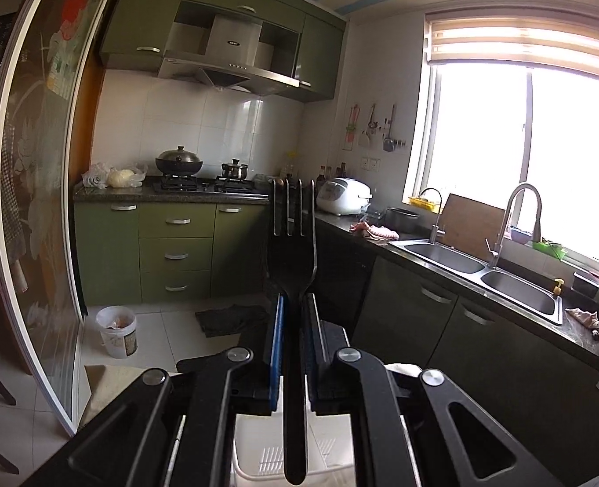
Input: What's the distance from my viewpoint to pixel column 294, row 136?
Output: 2.31 meters
Input: Going by depth from the camera, is pixel column 519, row 253 the nearer one relative to pixel column 98, row 76?
Output: Yes
Input: Does the gap between the lens and pixel column 128, row 342 exceed 0.8 meters?
Output: Yes
Input: For this image, determine the depth of pixel column 345, row 22.
Output: 1.70 meters
Input: Estimate the camera's range to pixel column 209, row 286.
Output: 1.73 meters
Input: More than 3 meters between the camera and pixel column 329, row 20?
Output: No
Input: Estimate the real-world distance between pixel column 329, row 20 and pixel column 128, row 342.
Output: 2.63 meters
